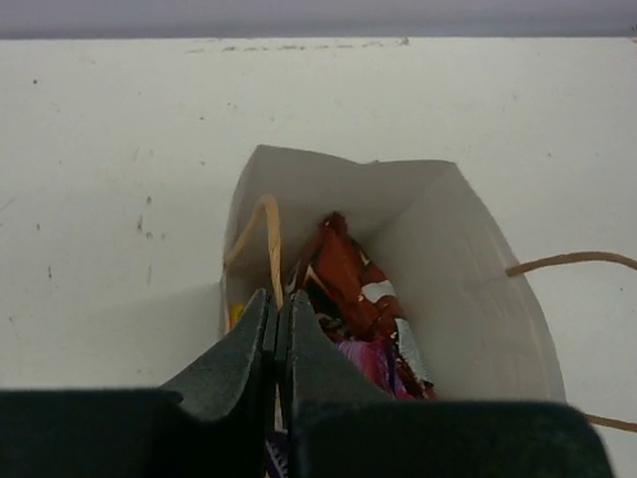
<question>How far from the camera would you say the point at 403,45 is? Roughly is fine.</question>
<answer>66 centimeters</answer>
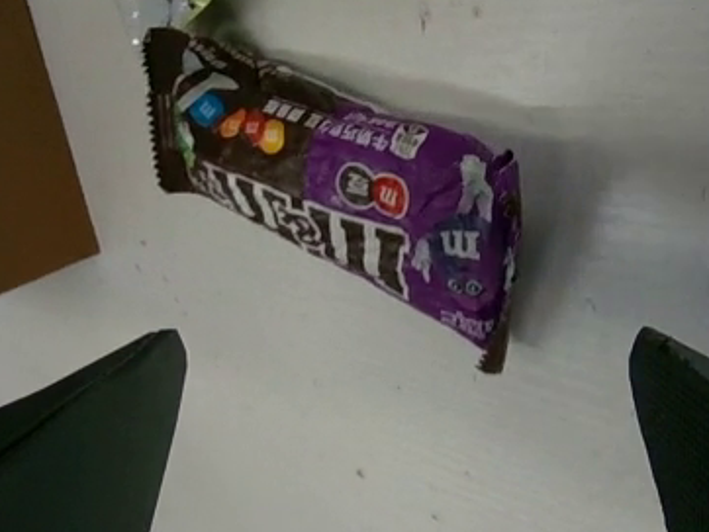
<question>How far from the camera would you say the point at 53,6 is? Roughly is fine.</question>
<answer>28 centimeters</answer>
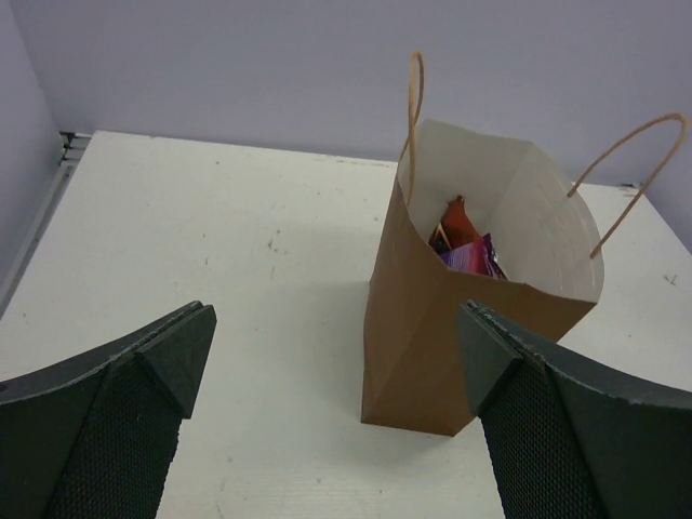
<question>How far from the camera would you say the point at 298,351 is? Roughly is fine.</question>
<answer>52 centimeters</answer>
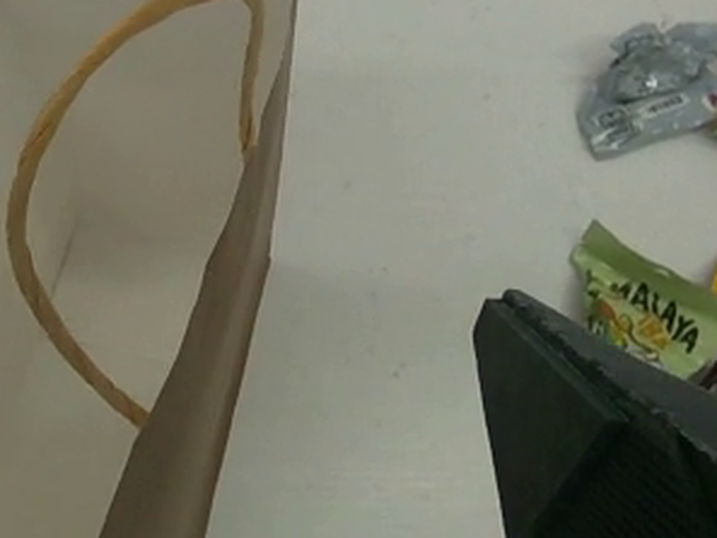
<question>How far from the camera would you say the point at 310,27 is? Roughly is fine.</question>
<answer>57 centimeters</answer>
